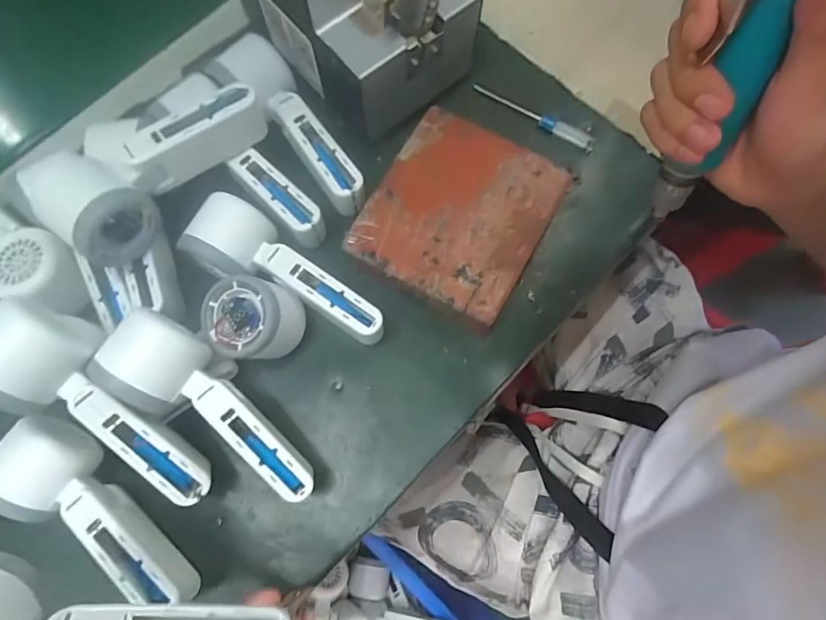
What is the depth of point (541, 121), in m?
0.42
